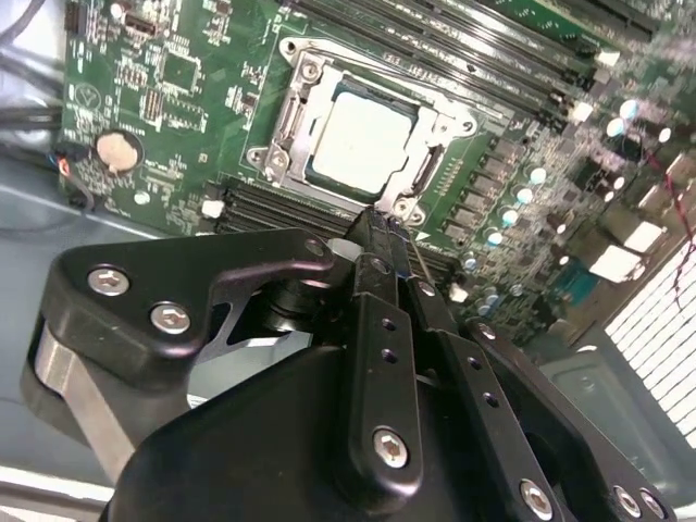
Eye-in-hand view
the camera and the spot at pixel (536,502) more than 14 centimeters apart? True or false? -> False.
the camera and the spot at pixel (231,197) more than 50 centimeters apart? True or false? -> False.
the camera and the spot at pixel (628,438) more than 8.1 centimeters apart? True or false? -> True.
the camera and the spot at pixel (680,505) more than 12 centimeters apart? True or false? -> True.
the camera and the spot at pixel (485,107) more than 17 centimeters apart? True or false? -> True.
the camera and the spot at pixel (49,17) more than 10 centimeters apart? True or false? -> True.
